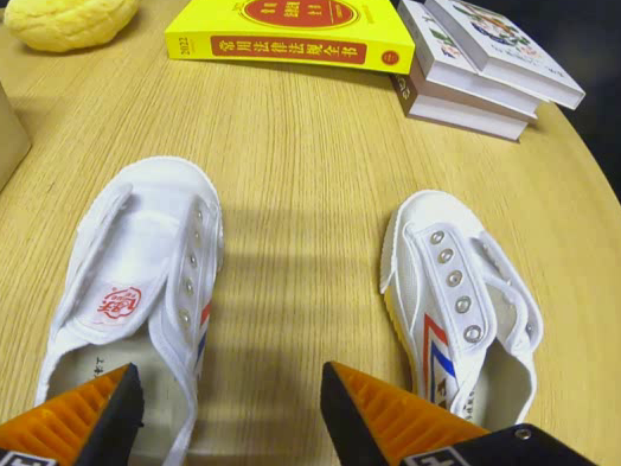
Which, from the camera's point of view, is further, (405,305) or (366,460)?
(405,305)

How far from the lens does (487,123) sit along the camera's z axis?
0.405 m

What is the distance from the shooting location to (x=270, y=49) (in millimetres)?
366

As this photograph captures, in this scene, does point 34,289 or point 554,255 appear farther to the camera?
point 554,255

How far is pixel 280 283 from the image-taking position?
24.1 centimetres

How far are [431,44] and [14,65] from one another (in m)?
0.517

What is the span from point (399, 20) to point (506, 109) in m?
0.171

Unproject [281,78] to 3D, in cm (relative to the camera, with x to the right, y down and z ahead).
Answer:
(-2.6, -19.4, 39.7)

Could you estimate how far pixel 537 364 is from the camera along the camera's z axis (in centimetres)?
23.9

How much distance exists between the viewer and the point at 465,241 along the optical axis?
212mm

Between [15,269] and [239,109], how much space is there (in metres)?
0.254

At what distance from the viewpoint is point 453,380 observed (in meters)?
0.167

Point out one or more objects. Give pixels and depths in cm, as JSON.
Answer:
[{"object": "yellow bun-shaped cushion", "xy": [72, 5], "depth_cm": 29.0}, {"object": "yellow book", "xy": [290, 29], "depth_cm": 35.6}, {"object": "wooden table", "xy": [288, 153], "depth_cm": 31.9}]

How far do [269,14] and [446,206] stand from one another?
31.9 cm

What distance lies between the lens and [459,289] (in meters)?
0.195

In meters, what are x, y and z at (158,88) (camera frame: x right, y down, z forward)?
(-0.150, -0.171, 0.349)

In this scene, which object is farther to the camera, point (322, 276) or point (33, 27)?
point (33, 27)

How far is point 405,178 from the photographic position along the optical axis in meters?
0.330
